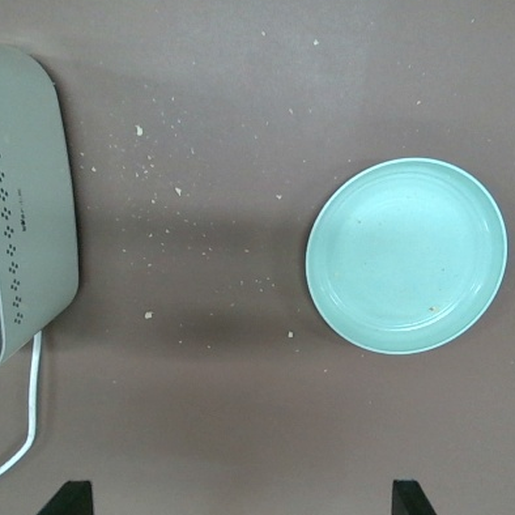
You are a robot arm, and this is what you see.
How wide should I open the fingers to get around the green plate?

0.200 m

